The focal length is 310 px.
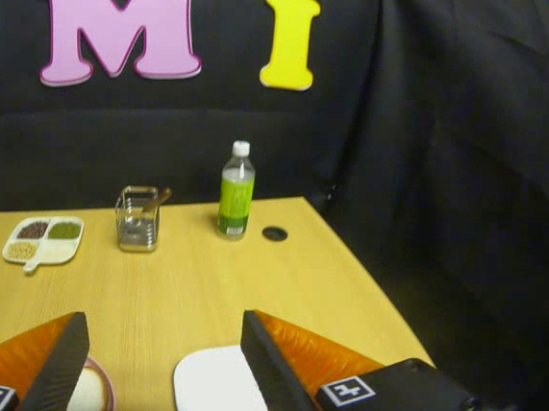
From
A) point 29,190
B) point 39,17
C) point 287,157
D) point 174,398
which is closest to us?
point 174,398

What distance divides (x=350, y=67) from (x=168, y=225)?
71.6cm

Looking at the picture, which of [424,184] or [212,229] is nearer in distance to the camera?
[212,229]

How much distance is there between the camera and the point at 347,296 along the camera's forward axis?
1.779ft

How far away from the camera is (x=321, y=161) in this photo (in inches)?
38.12

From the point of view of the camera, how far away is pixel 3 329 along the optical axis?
11.87 inches

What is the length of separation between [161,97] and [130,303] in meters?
0.506

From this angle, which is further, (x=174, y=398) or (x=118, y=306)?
(x=118, y=306)

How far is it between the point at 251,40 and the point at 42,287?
747mm

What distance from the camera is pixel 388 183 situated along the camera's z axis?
98.4 cm

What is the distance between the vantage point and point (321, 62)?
2.567ft

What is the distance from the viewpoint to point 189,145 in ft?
2.400

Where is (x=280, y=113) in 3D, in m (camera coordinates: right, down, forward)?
(0.026, -0.272, 0.803)

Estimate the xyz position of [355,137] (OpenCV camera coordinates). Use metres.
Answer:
(0.280, -0.247, 1.010)

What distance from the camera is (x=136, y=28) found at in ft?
1.708

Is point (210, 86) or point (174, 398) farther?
point (210, 86)

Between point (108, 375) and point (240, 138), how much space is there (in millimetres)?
671

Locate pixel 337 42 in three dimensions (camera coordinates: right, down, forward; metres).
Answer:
(0.219, -0.507, 0.772)

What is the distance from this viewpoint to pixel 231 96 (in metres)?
0.713

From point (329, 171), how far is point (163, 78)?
0.606m

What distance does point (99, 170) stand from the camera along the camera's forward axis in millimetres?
657

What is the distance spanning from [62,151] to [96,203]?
18.0 cm

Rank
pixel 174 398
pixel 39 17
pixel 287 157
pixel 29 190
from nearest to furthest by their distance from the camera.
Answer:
pixel 174 398 < pixel 39 17 < pixel 29 190 < pixel 287 157
